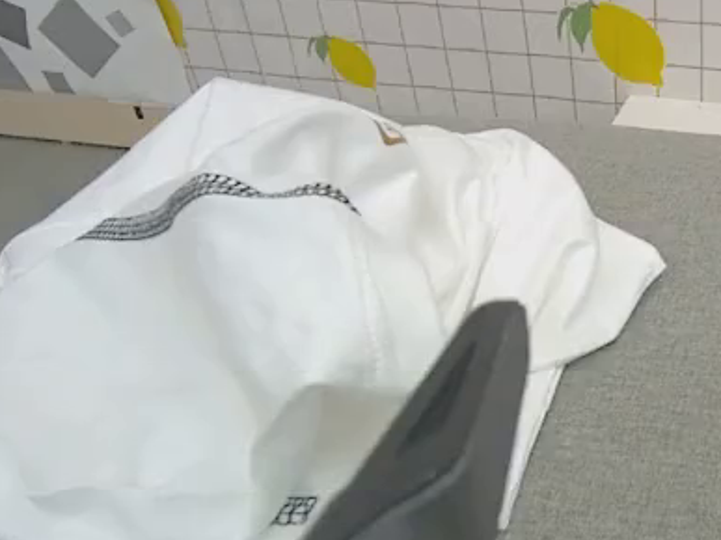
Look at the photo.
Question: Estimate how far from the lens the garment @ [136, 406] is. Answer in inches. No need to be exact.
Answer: Roughly 11in

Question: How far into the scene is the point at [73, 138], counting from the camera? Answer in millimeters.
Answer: Roughly 1455mm

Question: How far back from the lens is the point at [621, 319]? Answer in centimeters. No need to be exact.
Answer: Roughly 32cm

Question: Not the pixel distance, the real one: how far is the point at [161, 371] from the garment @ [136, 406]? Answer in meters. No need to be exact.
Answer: Roughly 0.01m

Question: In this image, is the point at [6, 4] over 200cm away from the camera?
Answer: Nope

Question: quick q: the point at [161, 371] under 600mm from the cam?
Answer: Yep

